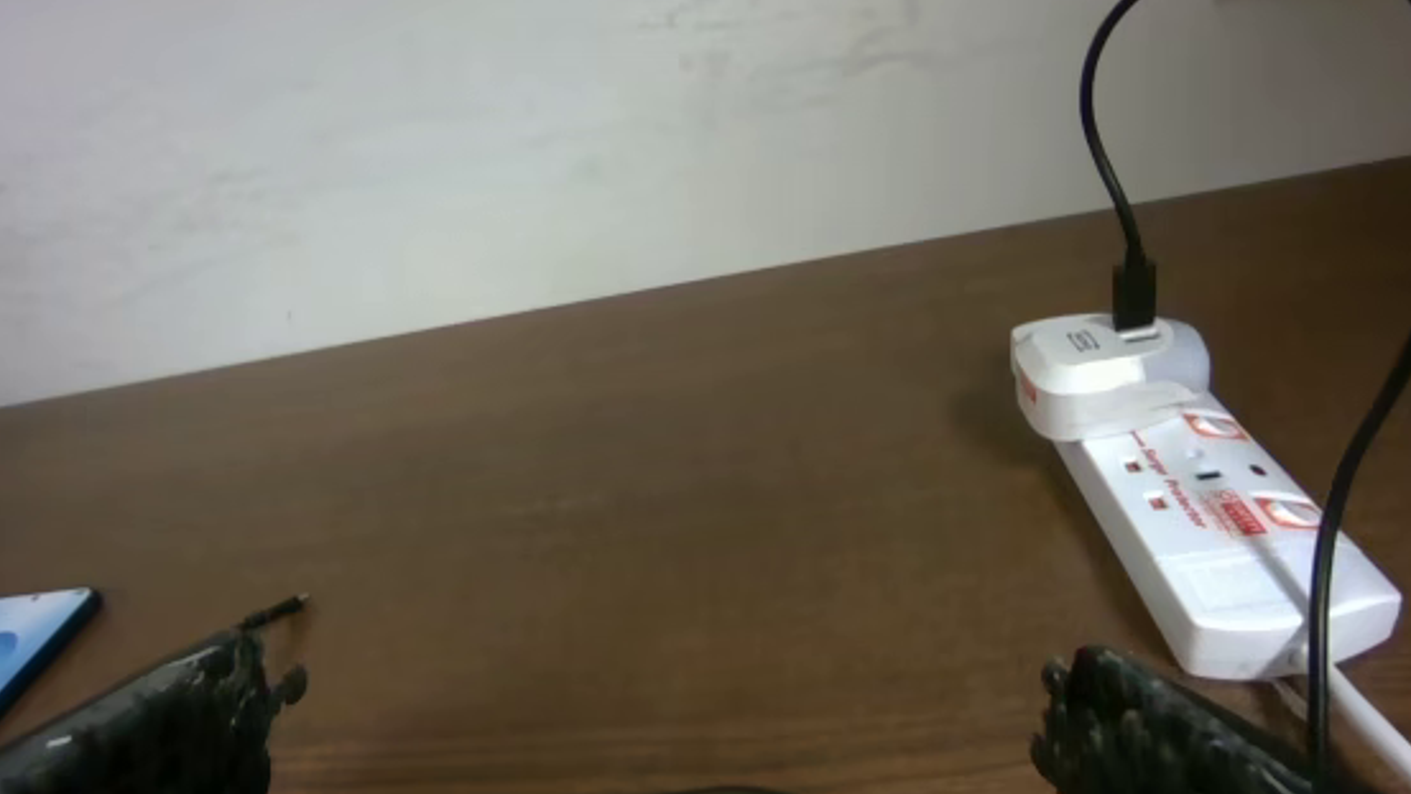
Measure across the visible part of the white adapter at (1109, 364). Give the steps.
Actual size ≈ 5.0 cm
Edges: (1102, 316), (1120, 432)
Size in pixels = √((1120 − 1102)² + (432 − 316)²) = 117 px
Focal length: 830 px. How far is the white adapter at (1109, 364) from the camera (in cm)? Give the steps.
Distance from the camera = focal length × actual size ÷ size in pixels = 830 × 5.0 ÷ 117 = 35.5 cm
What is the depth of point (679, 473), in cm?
42.3
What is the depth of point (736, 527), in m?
0.378
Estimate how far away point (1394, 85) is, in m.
0.544
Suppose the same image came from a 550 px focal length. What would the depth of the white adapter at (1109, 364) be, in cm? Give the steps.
Distance from the camera = focal length × actual size ÷ size in pixels = 550 × 5.0 ÷ 117 = 23.5 cm
